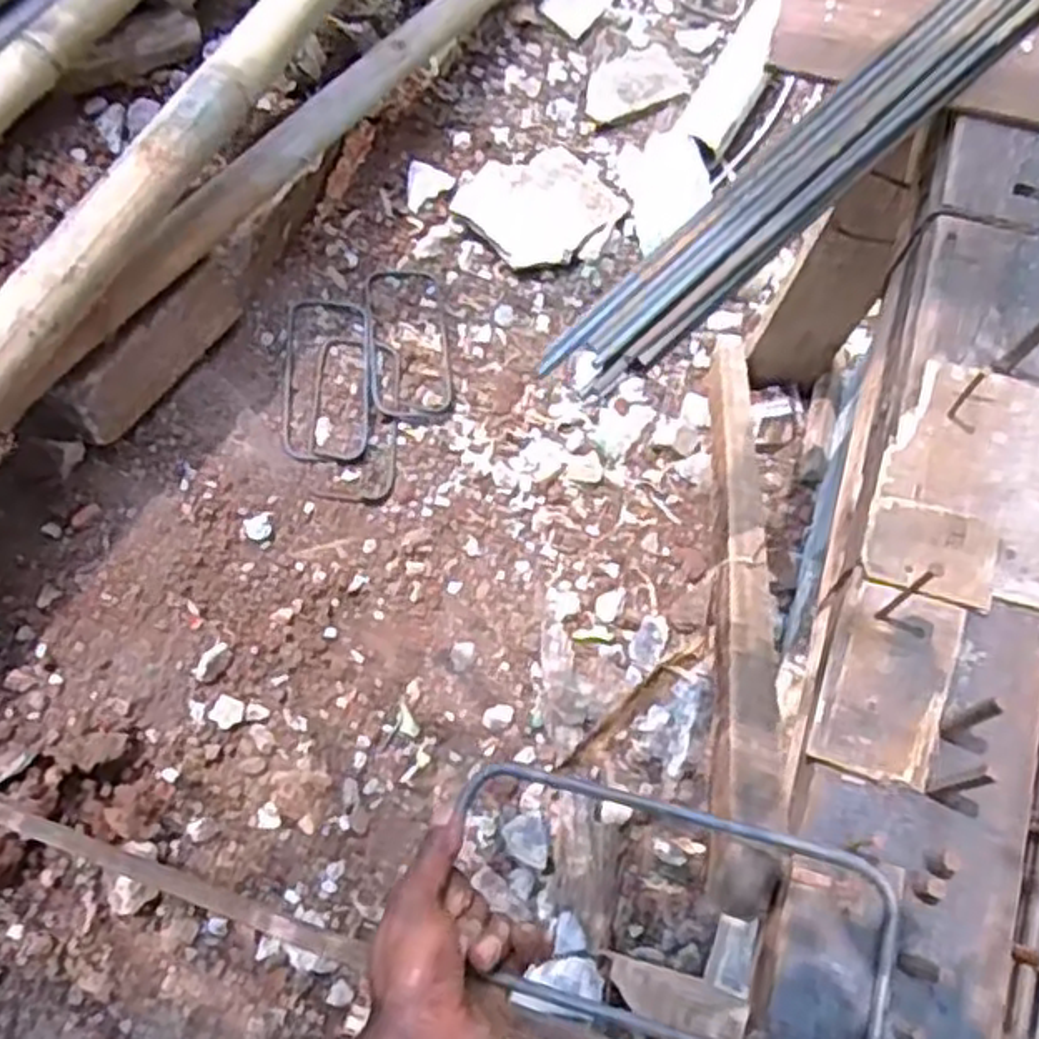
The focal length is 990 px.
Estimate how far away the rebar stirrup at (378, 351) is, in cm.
144.3
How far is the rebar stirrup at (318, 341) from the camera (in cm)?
140.3
